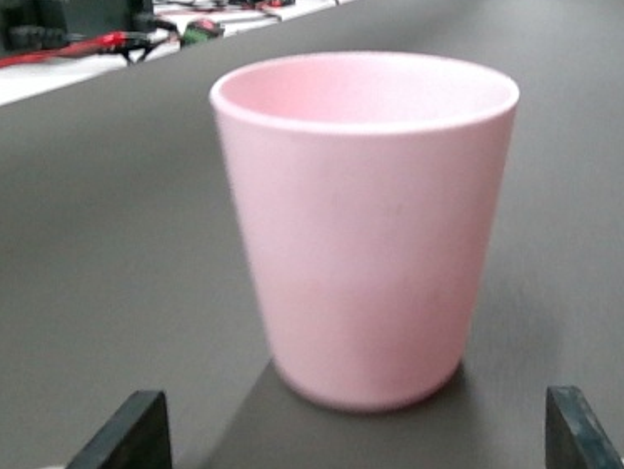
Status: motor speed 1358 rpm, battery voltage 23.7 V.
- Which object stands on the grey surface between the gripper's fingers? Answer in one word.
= cup
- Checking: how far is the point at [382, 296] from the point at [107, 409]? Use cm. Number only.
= 8.5
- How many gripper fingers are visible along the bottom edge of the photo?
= two
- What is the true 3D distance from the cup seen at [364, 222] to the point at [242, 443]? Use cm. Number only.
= 6.9
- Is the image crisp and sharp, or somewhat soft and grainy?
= somewhat soft and grainy
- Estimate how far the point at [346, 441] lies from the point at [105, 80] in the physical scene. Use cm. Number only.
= 43.7
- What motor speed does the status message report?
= 1358 rpm
